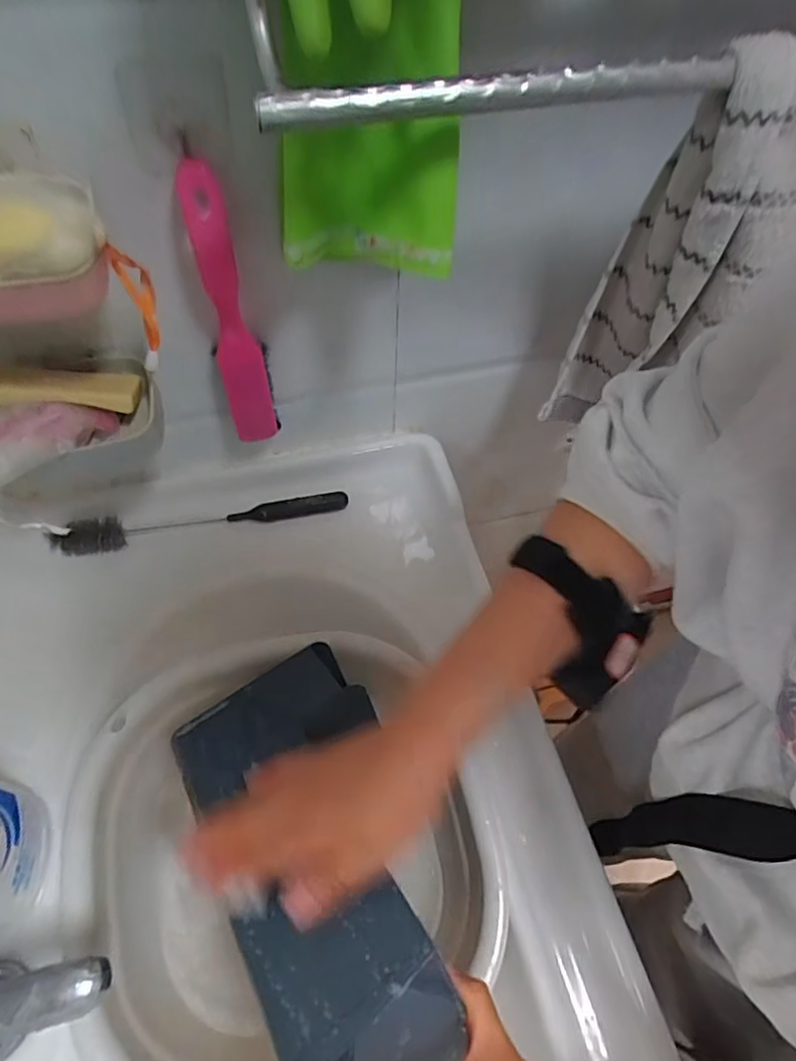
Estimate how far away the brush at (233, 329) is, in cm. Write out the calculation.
Edge pixels: (188, 151), (262, 441)
Actual size parallel to the image plane ≈ 23.6 cm
Apparent size = √((262 - 188)² + (441 - 151)²) = 299 px
Focal length ≈ 580 px
Depth = focal length × actual size / apparent size = 580 × 23.6 / 299 = 45.8 cm
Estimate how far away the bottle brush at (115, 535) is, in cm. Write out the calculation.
Edge pixels: (49, 543), (349, 503)
Actual size parallel to the image plane ≈ 31.1 cm
Apparent size = √((349 - 49)² + (543 - 503)²) = 303 px
Depth = focal length × actual size / apparent size = 580 × 31.1 / 303 = 59.5 cm
